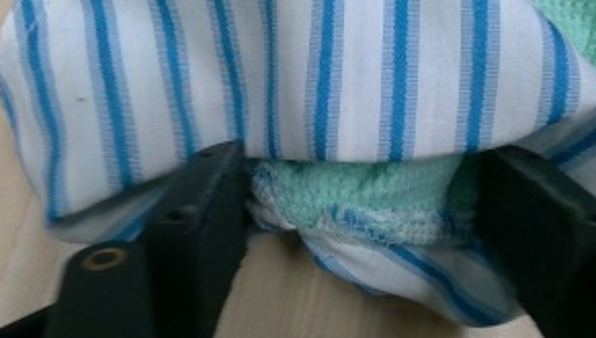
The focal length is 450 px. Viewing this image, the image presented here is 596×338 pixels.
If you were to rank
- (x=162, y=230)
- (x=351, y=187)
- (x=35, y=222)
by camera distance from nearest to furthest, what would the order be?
(x=162, y=230)
(x=351, y=187)
(x=35, y=222)

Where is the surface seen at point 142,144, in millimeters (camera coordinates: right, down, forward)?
(-30, -5, 87)

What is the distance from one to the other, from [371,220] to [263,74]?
0.114 feet

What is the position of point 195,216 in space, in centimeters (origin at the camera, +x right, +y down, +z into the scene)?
(-1.5, 0.7, 6.6)

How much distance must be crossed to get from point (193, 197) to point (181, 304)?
1.6cm

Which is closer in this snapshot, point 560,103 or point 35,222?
point 560,103

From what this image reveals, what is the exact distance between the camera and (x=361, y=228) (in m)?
0.09

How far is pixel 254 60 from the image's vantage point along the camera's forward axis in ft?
0.27

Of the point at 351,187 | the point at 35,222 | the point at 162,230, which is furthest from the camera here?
the point at 35,222

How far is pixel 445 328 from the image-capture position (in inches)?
4.19

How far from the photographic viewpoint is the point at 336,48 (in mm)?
75

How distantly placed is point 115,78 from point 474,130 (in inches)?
2.63

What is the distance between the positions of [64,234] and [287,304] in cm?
5.2

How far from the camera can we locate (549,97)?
0.07 m

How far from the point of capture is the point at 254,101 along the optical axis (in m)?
0.09

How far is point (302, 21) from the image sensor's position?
76 millimetres

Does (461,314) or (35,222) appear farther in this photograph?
(35,222)

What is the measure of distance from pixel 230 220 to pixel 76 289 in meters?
0.03

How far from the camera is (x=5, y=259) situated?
112 mm

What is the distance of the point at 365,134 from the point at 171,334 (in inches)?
1.75

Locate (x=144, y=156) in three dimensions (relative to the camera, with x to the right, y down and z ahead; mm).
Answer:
(-29, -2, 87)

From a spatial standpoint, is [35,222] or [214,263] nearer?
[214,263]

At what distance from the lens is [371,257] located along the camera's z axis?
8.9cm
